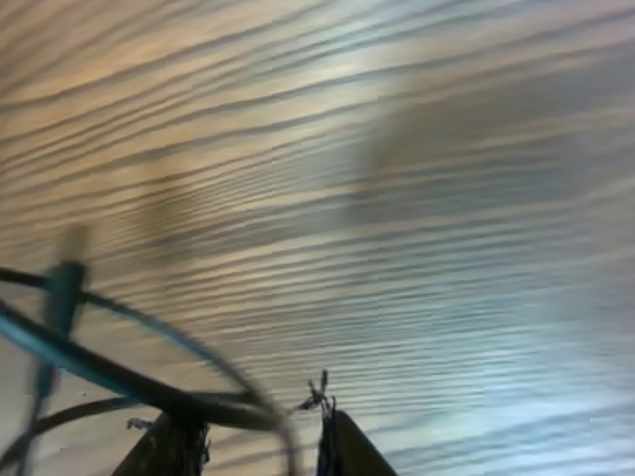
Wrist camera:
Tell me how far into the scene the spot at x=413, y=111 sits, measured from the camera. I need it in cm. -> 17.4 centimetres.
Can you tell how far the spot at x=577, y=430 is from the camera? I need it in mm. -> 196 millimetres.
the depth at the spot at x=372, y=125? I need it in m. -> 0.178 metres.
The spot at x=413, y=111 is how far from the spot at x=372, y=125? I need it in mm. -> 14 millimetres.
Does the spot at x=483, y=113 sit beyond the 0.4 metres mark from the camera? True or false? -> False.
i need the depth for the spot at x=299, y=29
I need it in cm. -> 17.3 centimetres.
